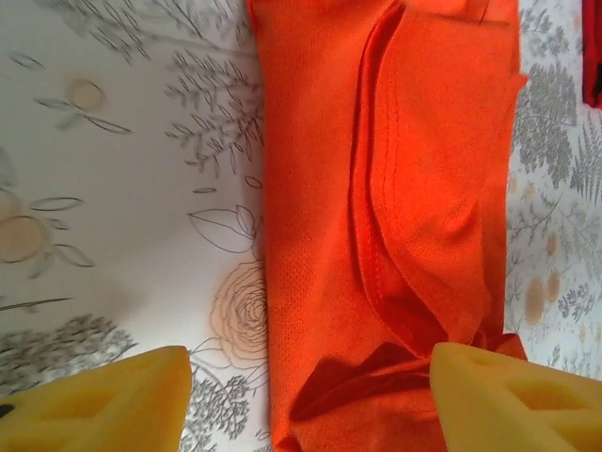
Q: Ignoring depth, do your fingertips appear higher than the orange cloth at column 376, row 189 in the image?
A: No.
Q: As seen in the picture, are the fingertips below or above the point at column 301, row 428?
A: Above.
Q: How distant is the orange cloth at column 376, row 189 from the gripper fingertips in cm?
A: 8.4 cm.
